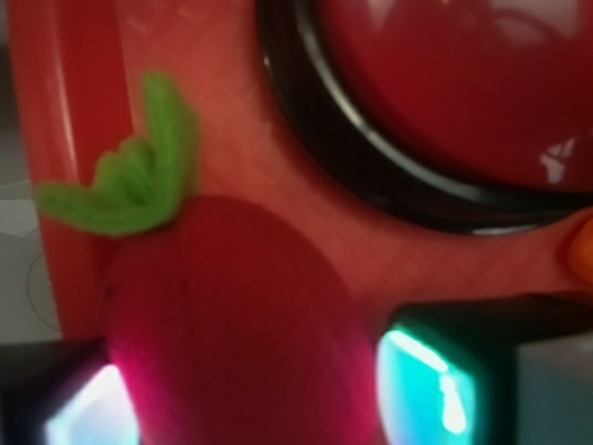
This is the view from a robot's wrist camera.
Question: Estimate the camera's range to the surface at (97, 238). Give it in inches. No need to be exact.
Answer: 2 in

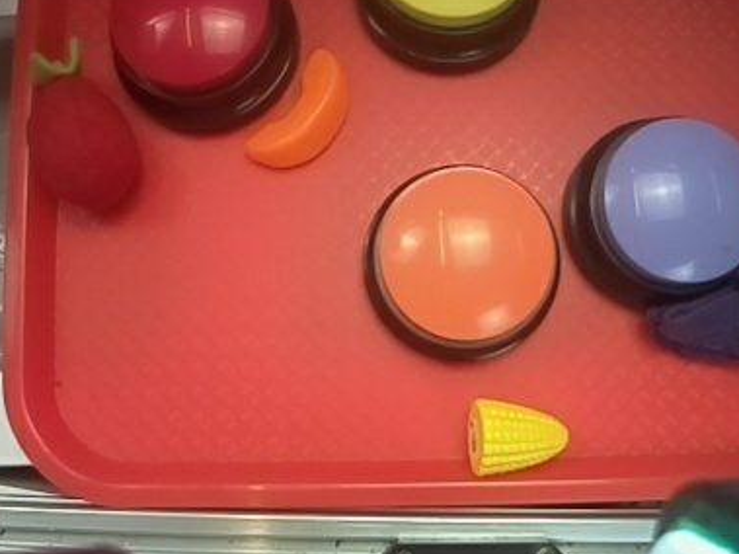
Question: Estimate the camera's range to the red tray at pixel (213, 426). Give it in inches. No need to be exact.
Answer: 11 in

